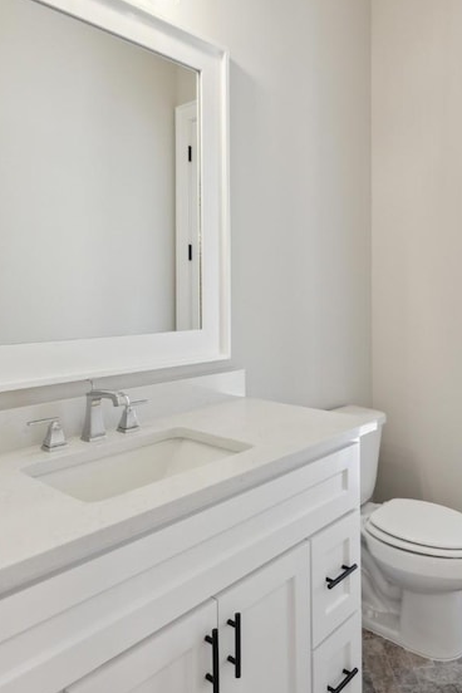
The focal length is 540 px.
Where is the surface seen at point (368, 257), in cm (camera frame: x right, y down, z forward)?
(64, -41, 238)

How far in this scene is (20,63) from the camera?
122 cm

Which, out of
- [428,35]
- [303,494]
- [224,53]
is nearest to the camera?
[303,494]

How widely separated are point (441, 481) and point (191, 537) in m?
1.62

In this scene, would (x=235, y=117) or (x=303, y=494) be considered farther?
(x=235, y=117)

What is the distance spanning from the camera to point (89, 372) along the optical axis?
137 cm

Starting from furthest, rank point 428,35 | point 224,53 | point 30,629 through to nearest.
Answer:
point 428,35
point 224,53
point 30,629

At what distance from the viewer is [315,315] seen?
2093mm

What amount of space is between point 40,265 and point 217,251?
1.83 ft

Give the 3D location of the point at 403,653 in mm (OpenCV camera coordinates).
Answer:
(580, 1008, 1829)

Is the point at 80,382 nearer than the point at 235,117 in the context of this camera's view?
Yes

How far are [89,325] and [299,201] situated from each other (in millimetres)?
977

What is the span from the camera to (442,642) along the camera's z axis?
178cm

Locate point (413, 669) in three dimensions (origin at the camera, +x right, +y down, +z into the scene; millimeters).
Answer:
(586, 1014, 1748)

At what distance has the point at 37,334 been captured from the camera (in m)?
1.29

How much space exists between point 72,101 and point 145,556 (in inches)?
41.4

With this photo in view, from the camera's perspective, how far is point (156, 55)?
4.76 ft

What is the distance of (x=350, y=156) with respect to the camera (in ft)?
7.25

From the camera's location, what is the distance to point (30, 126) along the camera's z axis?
1.25 metres

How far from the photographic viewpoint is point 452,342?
2158mm

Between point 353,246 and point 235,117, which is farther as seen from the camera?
point 353,246

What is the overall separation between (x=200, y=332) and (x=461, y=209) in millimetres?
1233

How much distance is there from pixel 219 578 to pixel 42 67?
1.17 meters
